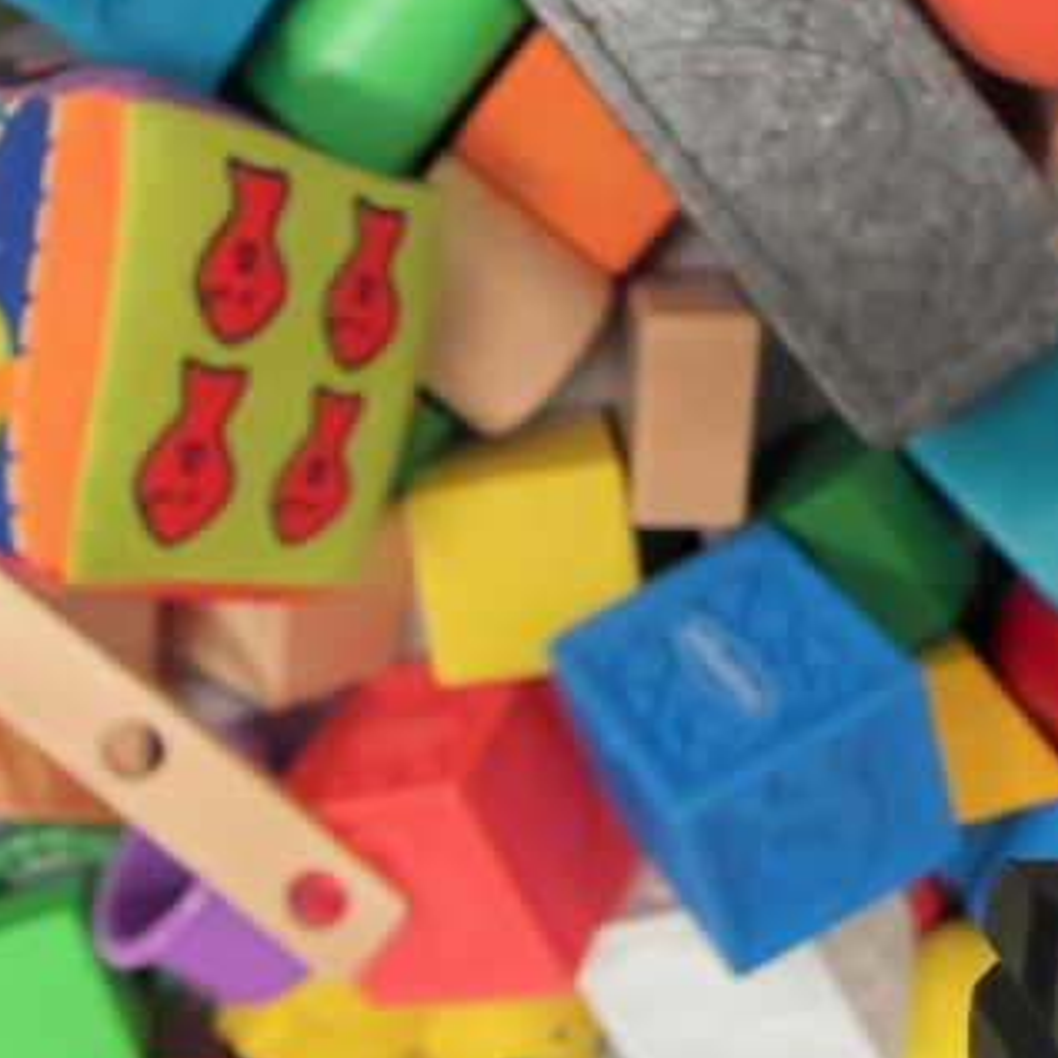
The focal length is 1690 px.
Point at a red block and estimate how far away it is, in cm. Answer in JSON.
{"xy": [462, 792], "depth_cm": 33.6}
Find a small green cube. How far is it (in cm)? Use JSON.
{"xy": [31, 1026], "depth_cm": 39.9}
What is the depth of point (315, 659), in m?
0.383
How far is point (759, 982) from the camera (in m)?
0.357
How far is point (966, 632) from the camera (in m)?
0.387
